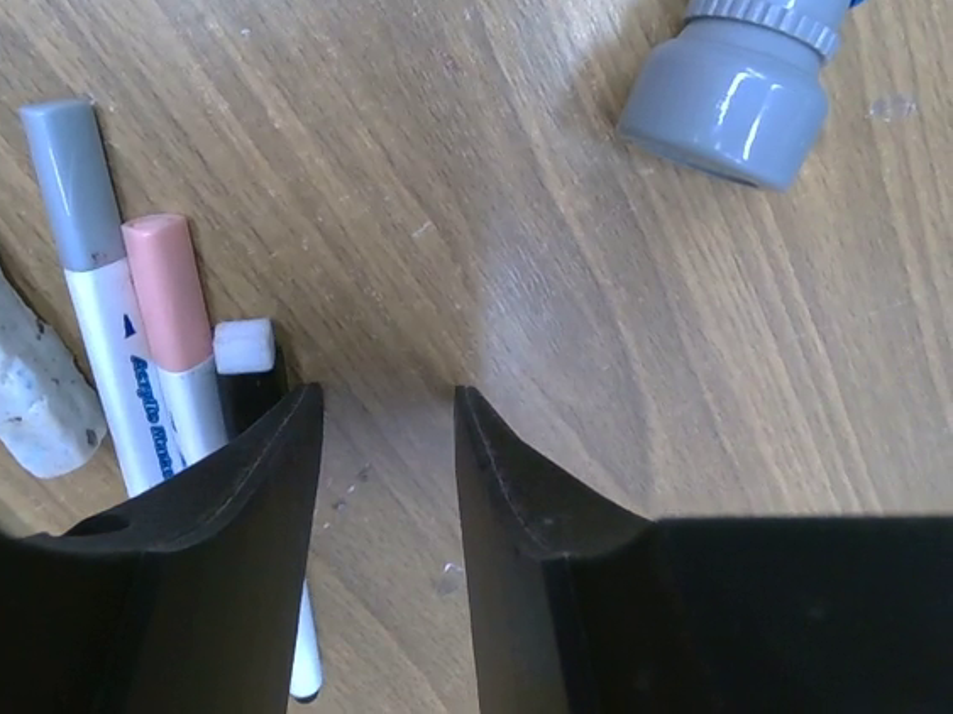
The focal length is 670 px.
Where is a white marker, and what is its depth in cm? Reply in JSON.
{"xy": [63, 131], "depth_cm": 12.0}
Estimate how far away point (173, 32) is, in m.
0.122
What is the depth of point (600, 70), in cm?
13.1
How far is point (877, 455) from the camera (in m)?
0.175
